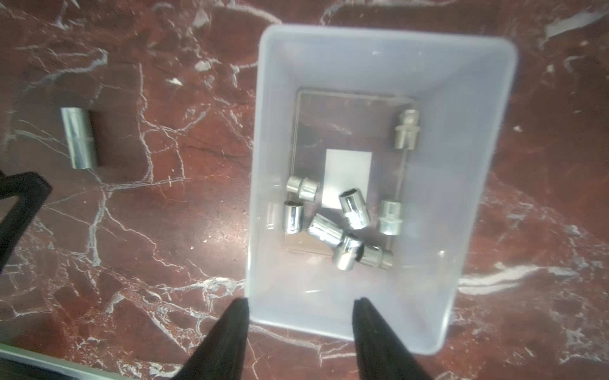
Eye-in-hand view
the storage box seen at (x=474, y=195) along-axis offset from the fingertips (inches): 1.0
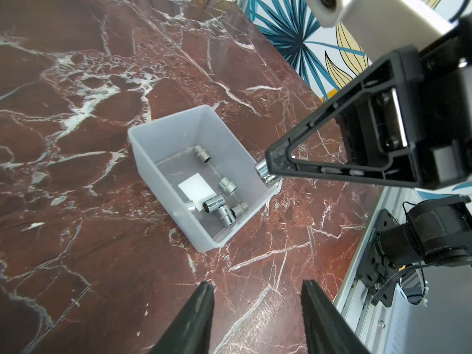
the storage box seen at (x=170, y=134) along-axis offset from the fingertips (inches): 7.2
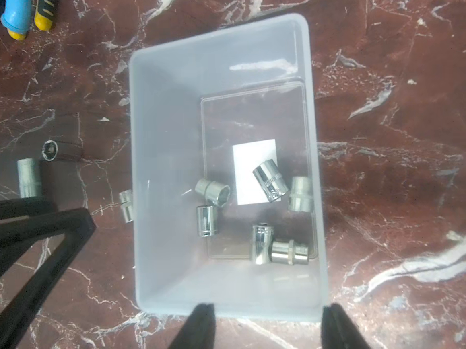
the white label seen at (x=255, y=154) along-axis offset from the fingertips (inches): 5.3
